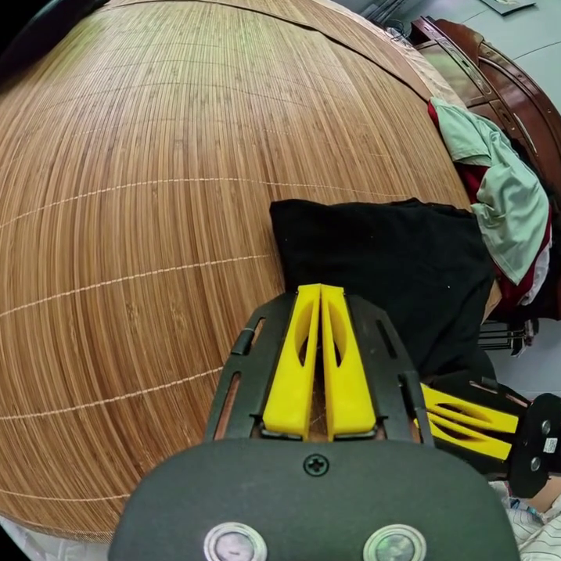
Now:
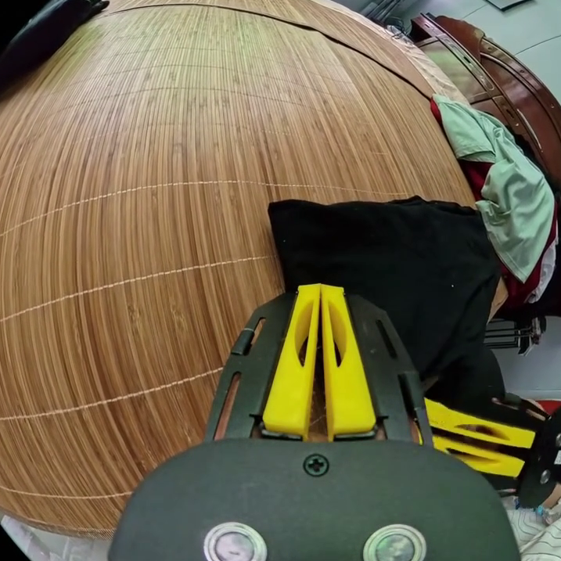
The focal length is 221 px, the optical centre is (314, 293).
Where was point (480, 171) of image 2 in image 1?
[475, 174]
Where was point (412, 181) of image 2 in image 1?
[409, 183]
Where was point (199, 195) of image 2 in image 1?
[200, 192]
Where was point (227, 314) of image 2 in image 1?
[227, 313]
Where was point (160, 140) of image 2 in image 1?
[160, 136]
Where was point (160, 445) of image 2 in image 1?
[158, 446]
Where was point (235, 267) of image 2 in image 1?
[235, 266]
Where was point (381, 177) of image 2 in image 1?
[379, 178]
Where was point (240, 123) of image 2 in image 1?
[242, 121]
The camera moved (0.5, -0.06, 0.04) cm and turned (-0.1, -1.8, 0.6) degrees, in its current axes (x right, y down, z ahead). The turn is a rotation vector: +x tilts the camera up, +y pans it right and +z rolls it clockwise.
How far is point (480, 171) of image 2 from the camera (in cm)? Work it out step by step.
Match in image 1: (475, 174)
Lens distortion: too large to triangulate
Estimated depth ≈ 42.6 cm
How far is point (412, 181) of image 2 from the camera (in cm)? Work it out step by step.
Match in image 1: (409, 183)
Lens distortion: too large to triangulate
Estimated depth ≈ 28.7 cm
